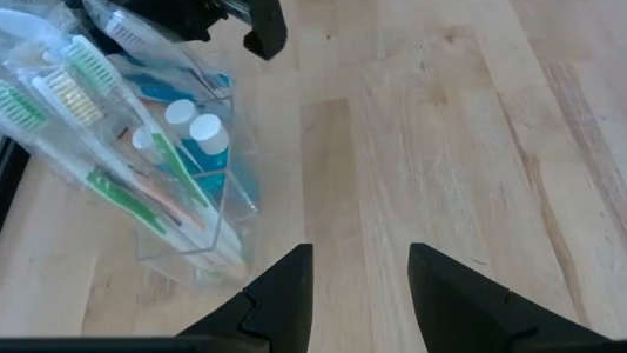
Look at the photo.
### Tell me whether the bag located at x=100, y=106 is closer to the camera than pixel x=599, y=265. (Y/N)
Y.

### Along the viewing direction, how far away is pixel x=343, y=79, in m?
0.393

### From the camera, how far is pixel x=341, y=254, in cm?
30.1

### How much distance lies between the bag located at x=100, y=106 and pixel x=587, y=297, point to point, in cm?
33.5

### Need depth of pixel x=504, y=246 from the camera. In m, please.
0.281

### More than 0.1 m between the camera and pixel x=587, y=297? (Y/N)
Y.

